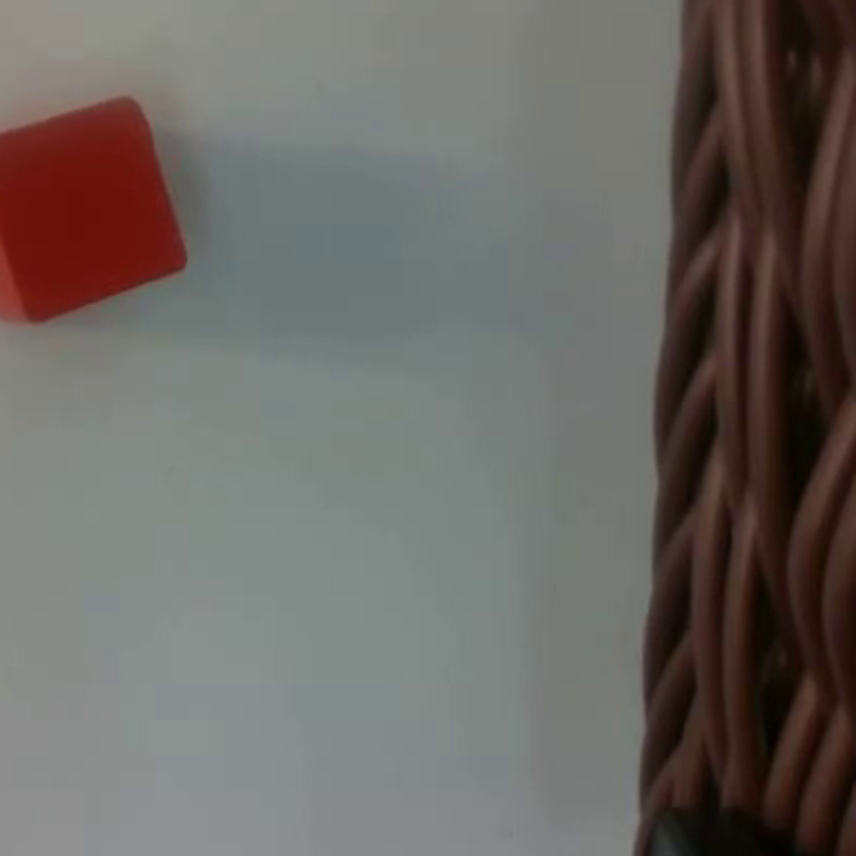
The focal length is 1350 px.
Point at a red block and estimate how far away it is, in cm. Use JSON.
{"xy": [62, 204], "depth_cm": 21.7}
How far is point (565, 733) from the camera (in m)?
0.31
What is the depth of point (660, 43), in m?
0.29
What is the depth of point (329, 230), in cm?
26.8
